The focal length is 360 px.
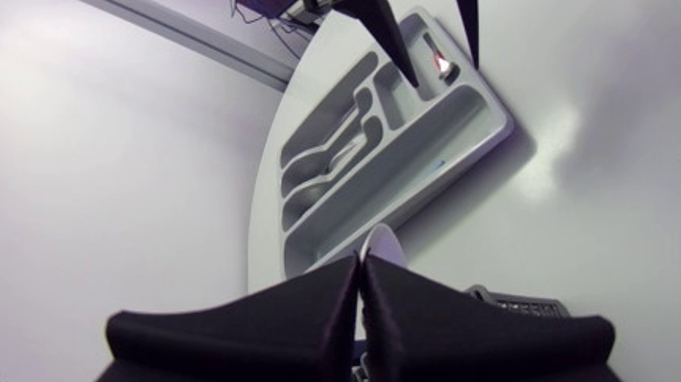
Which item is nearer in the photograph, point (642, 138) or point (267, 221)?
point (642, 138)

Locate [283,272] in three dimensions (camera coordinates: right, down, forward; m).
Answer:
(-0.080, 0.114, 0.489)

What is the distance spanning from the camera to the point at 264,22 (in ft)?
4.790

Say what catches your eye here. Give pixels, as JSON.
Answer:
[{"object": "pale utensil", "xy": [378, 247]}]

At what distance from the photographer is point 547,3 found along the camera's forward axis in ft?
1.006

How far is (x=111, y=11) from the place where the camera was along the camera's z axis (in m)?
0.686

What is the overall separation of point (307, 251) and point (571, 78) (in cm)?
41.5

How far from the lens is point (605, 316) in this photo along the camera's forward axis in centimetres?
19.5

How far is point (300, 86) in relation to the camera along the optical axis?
0.843 metres

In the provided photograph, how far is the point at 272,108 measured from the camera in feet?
4.004

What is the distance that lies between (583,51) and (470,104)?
0.455 feet

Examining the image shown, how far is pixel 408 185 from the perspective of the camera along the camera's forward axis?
42.1cm

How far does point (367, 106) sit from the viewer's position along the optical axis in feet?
1.657

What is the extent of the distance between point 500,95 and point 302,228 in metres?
0.313

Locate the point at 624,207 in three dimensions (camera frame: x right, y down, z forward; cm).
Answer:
(21.1, 1.6, 20.5)

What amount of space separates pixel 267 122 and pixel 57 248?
0.785 m

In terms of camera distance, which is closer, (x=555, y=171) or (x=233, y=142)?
(x=555, y=171)

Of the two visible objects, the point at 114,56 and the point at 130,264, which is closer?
the point at 130,264
